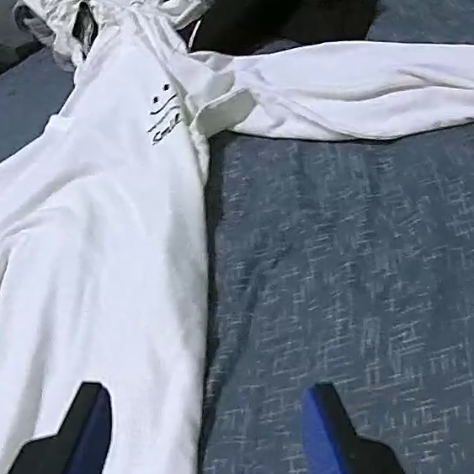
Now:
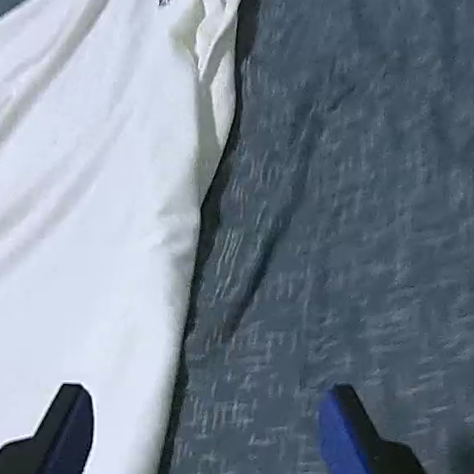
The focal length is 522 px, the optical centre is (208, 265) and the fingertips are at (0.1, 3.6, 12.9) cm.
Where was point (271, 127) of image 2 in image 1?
[224, 283]
